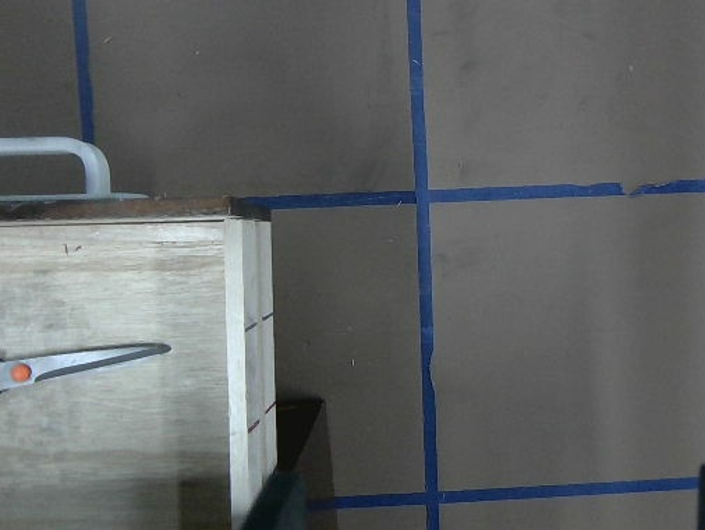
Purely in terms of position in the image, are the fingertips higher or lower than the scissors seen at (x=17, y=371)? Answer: Lower.
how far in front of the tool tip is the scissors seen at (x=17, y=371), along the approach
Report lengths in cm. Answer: 19.7 cm.
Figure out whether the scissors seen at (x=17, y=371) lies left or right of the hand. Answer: Left.
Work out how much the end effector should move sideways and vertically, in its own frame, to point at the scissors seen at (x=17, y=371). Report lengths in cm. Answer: Left 25.7 cm / down 3.3 cm.
